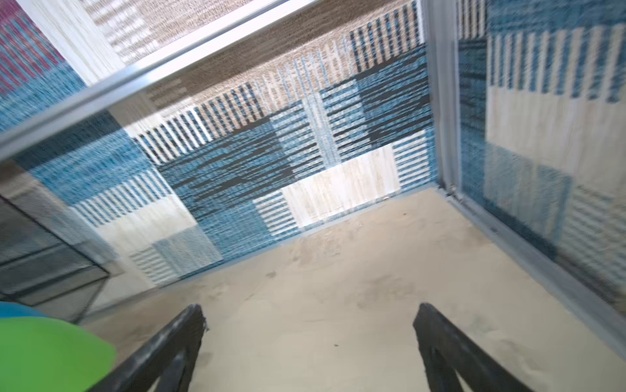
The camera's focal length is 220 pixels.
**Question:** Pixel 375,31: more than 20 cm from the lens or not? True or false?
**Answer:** true

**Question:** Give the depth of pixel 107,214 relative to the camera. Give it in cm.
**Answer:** 48.4

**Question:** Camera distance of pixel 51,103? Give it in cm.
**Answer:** 37.0

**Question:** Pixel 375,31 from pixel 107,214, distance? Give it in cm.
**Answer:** 63.9

